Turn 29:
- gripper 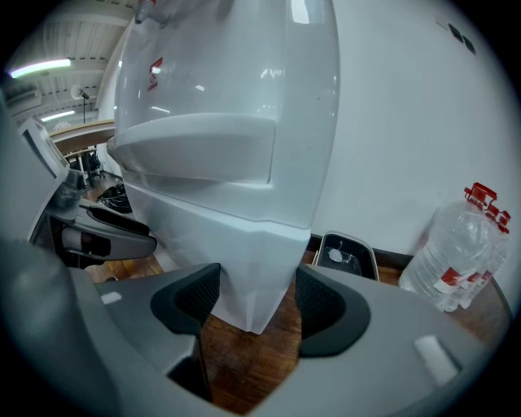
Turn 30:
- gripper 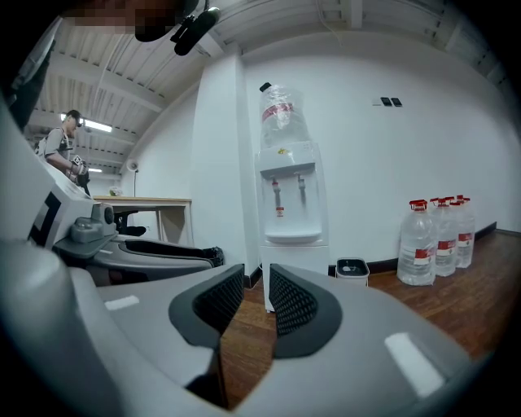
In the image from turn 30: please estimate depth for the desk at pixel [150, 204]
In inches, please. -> 34.2 inches.
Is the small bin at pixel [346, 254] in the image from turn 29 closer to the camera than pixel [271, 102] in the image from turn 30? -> Yes.
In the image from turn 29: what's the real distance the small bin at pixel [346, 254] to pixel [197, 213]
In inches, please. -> 17.0 inches.
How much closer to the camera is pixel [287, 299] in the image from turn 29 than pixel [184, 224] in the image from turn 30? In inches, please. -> 38.6 inches.
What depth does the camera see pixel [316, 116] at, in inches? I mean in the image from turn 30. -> 31.9 inches.
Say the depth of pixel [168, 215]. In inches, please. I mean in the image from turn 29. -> 3.9 inches.
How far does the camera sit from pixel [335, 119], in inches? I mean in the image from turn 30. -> 29.6 inches.
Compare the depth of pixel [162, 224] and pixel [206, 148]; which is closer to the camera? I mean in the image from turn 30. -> Pixel [206, 148].
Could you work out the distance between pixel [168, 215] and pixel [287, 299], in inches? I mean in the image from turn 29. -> 15.7 inches.
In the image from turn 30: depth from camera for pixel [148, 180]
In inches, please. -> 71.2 inches.
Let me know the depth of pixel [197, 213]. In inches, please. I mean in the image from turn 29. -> 3.2 inches.
